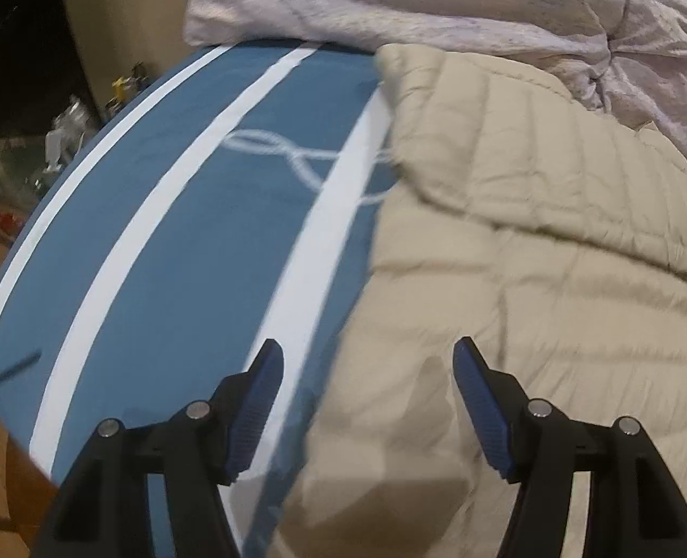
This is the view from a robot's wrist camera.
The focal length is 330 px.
How far is the blue bed cover at (184, 263) from the surface at (386, 115)? 214 millimetres
depth from camera for the blue bed cover at (184, 263) 189 millimetres
Please give distance of the surface at (472, 150) from the surface at (560, 505). 206 millimetres
Camera distance of the surface at (386, 115)? 273 millimetres
how far away is the surface at (288, 365) from the camera in this shot 162 millimetres
